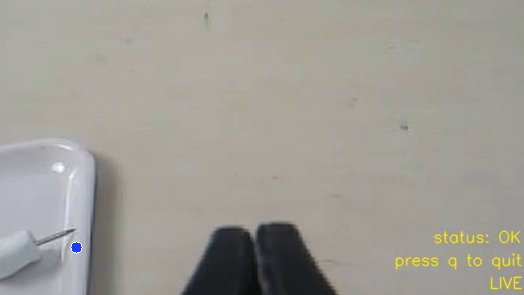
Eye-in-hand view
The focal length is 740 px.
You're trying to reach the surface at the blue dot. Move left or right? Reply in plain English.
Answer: In the photo, the surface at the blue dot is found to the left of the gripper.
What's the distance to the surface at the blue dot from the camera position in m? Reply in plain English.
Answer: The surface at the blue dot lies at roughly 0.367 m from the camera.
